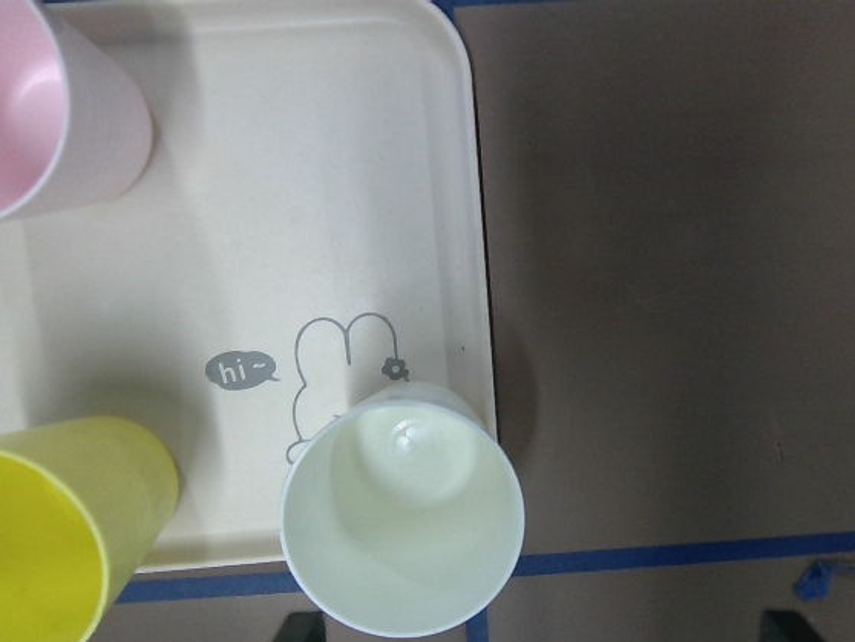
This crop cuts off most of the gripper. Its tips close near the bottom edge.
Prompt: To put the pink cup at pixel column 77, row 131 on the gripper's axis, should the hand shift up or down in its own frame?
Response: up

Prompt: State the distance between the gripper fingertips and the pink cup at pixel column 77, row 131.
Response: 18.7 cm

